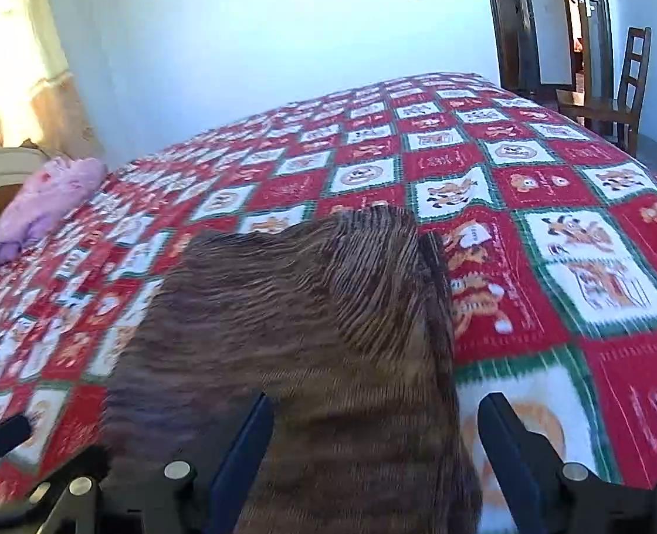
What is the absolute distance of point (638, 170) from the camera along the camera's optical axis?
269 millimetres

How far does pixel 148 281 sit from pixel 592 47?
2088mm

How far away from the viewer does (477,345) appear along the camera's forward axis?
17.8 cm

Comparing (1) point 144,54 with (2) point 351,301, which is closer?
(2) point 351,301

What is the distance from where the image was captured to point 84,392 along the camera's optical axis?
0.807 ft

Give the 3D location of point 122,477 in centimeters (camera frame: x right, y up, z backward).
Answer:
(-10.5, -9.7, -13.2)

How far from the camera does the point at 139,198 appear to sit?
0.74 metres

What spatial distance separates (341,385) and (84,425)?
0.22m

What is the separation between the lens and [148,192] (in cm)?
74.8

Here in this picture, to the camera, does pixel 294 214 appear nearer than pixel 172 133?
Yes

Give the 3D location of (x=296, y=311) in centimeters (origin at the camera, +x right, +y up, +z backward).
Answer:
(-1.9, -2.6, -21.0)

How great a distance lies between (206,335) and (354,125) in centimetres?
55.1

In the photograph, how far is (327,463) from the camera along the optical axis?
0.13 metres

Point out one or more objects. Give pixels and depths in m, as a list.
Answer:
- wooden chair [636, 100]: 0.970 m

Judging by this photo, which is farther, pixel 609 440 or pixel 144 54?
pixel 144 54

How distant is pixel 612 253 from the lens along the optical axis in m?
0.20

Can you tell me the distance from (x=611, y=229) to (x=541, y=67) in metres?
4.00

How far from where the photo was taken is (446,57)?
5.901 feet
